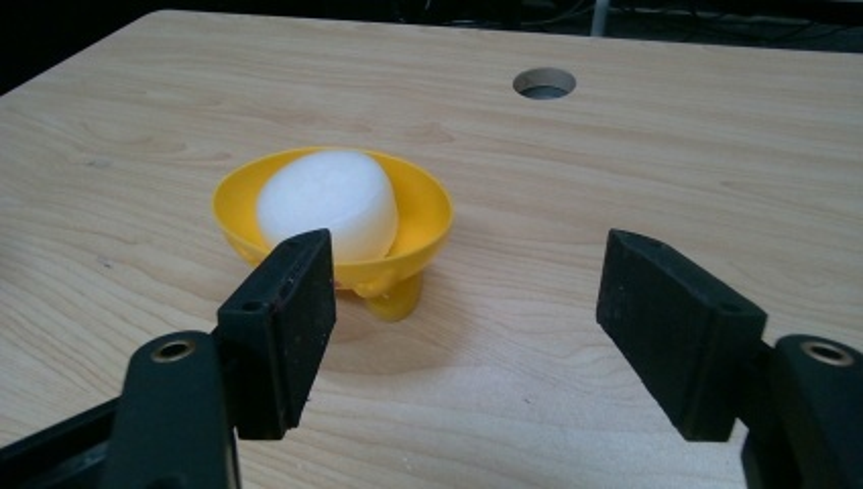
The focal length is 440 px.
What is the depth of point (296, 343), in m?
0.077
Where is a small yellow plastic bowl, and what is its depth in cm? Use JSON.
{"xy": [385, 280], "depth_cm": 19.2}
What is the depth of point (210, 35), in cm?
50.8
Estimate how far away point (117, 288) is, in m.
0.269
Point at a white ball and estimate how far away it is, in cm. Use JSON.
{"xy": [328, 192], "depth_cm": 20.0}
